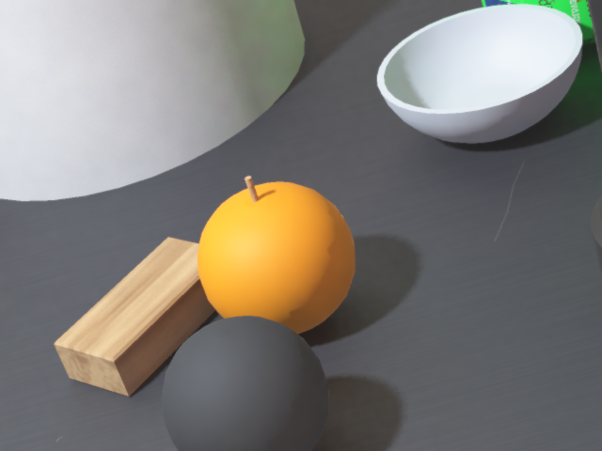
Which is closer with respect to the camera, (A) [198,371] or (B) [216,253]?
(A) [198,371]

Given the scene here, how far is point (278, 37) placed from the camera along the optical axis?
776mm

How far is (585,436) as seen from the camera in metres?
0.529

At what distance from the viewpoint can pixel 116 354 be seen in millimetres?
607

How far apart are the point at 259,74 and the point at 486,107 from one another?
5.68 inches

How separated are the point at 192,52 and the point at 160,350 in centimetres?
16.6

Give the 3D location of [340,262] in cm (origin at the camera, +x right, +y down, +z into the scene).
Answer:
(1.4, 1.4, 59.6)

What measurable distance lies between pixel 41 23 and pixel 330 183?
143 mm

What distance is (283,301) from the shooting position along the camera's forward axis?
58.8 cm

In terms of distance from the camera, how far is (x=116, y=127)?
733 mm

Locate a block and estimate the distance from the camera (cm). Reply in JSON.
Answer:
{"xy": [138, 321], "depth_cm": 62.0}

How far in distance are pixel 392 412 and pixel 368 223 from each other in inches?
4.80

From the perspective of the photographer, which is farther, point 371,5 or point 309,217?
point 371,5

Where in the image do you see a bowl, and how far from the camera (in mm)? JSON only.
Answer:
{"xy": [483, 71], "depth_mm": 730}

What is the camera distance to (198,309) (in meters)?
0.638

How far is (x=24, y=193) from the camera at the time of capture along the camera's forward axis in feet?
2.498

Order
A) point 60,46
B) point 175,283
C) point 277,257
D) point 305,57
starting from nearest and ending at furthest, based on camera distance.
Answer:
1. point 277,257
2. point 175,283
3. point 60,46
4. point 305,57

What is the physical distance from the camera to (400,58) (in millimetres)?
720

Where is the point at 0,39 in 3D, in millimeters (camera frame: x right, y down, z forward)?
(-132, -81, 707)
